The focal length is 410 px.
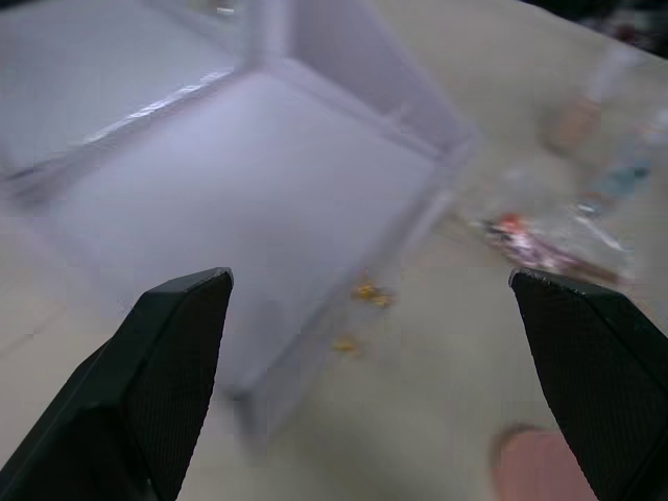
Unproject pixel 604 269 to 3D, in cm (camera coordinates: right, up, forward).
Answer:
(24.7, -2.1, 36.9)

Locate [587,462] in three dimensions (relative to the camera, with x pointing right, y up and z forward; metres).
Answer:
(0.045, -0.038, 0.072)

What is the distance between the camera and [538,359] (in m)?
0.088

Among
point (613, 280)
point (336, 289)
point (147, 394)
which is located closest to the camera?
point (147, 394)

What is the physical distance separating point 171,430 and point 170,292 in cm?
2.3

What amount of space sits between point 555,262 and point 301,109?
0.272 metres

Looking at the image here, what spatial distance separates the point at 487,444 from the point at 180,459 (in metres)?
0.252

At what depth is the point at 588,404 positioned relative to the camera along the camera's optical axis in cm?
7.1

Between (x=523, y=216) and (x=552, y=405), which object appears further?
(x=523, y=216)

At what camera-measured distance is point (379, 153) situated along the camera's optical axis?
9.12 inches

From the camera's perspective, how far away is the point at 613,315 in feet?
0.227

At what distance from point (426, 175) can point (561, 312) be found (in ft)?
0.511

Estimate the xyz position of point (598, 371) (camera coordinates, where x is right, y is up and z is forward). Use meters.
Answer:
(0.045, -0.021, 0.069)

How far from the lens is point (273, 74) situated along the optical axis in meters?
0.241

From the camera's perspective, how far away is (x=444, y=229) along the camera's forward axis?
1.257ft

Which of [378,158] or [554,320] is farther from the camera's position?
[378,158]

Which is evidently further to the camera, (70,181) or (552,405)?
(70,181)

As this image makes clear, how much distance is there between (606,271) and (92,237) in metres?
0.403

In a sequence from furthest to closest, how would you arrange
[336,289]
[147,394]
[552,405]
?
1. [336,289]
2. [552,405]
3. [147,394]

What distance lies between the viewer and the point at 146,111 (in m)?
0.227

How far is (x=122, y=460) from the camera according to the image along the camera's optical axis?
5.8 cm

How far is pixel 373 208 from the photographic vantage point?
218mm

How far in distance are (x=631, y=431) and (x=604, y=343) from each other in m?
0.013
